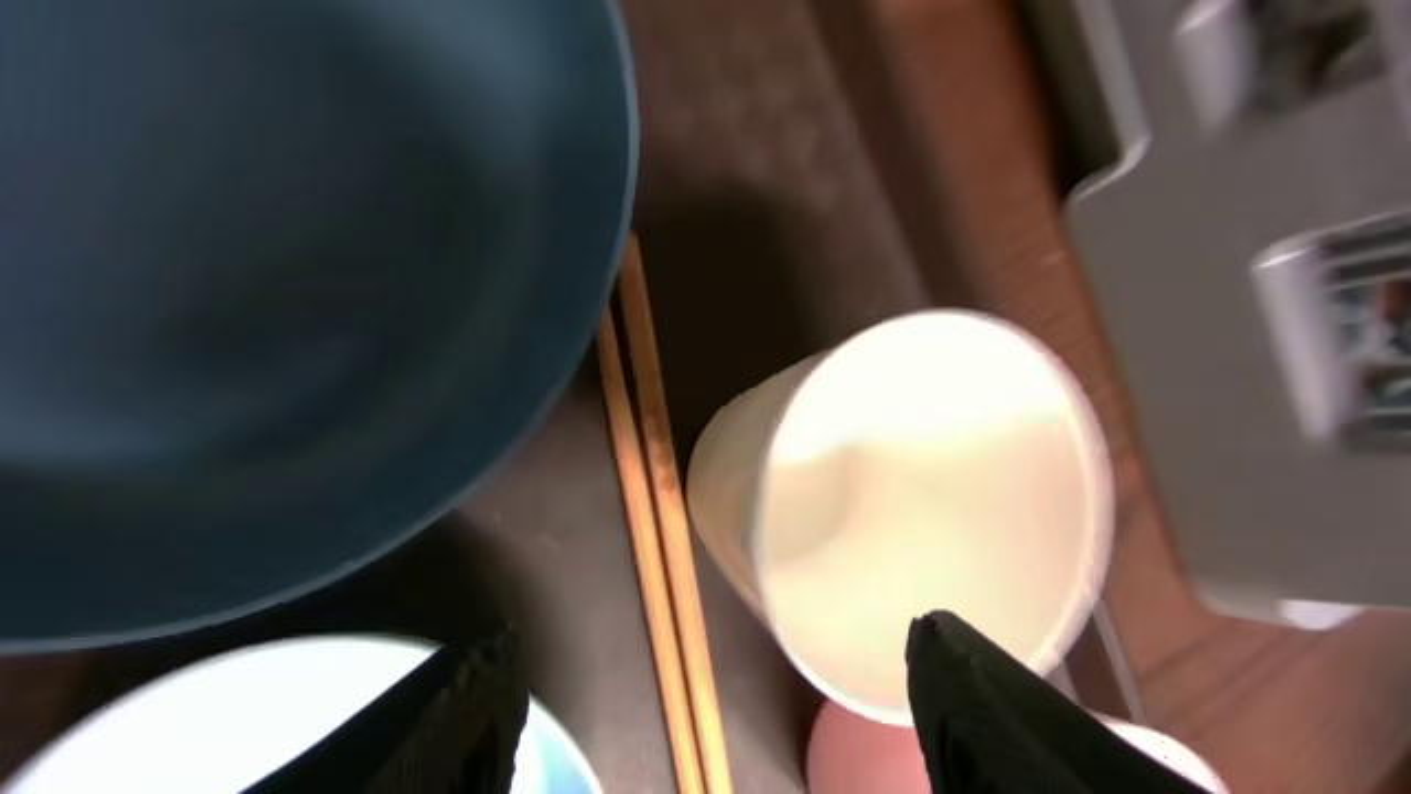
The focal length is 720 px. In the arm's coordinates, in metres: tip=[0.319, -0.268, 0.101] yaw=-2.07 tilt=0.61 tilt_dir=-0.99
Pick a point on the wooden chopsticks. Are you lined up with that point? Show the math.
Wooden chopsticks: pixel (662, 508)
Going straight down, the gripper lands at: (585, 547)
Gap right in the picture ≈ 0.020 m
Gap up in the picture ≈ 0.011 m
Picture right, in the arm's axes = (cos(yaw), sin(yaw)) = (cos(-2.07), sin(-2.07)) = (-0.479, -0.878)
Picture up, in the arm's axes = (-sin(yaw), cos(yaw)) = (0.878, -0.479)
Move = gap right × picture right + gap up × picture up = 0.020 × (-0.479, -0.878) + 0.011 × (0.878, -0.479) = (0.000, -0.023) m
Target = tip + move = (0.319, -0.268) + (0.000, -0.023) = (0.319, -0.291) m
Length of the move = √(0.000² + (-0.023)²) = 0.023 m
Lined up (within 0.02 m)? 0.023 ≥ 0.02, so no
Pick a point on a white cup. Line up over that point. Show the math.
White cup: pixel (927, 497)
Going straight down, the gripper lands at: (585, 547)
Gap right in the picture ≈ 0.079 m
Gap up in the picture ≈ 0.016 m
Picture right, in the arm's axes = (cos(yaw), sin(yaw)) = (cos(-2.07), sin(-2.07)) = (-0.479, -0.878)
Picture up, in the arm's axes = (-sin(yaw), cos(yaw)) = (0.878, -0.479)
Move = gap right × picture right + gap up × picture up = 0.079 × (-0.479, -0.878) + 0.016 × (0.878, -0.479) = (-0.024, -0.077) m
Target = tip + move = (0.319, -0.268) + (-0.024, -0.077) = (0.295, -0.345) m
Length of the move = √((-0.024)² + (-0.077)²) = 0.081 m
Lined up to begin with (within 0.02 m)? 0.081 ≥ 0.02, so no
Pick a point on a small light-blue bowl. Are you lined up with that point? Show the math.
Small light-blue bowl: pixel (243, 728)
Going straight down, the gripper lands at: (585, 547)
Gap right in the picture ≈ -0.077 m
Gap up in the picture ≈ -0.035 m
Picture right, in the arm's axes = (cos(yaw), sin(yaw)) = (cos(-2.07), sin(-2.07)) = (-0.479, -0.878)
Picture up, in the arm's axes = (-sin(yaw), cos(yaw)) = (0.878, -0.479)
Move = gap right × picture right + gap up × picture up = -0.077 × (-0.479, -0.878) + (-0.035) × (0.878, -0.479) = (0.006, 0.084) m
Target = tip + move = (0.319, -0.268) + (0.006, 0.084) = (0.325, -0.184) m
Length of the move = √(0.006² + 0.084²) = 0.084 m
Lined up (within 0.02 m)? 0.084 ≥ 0.02, so no
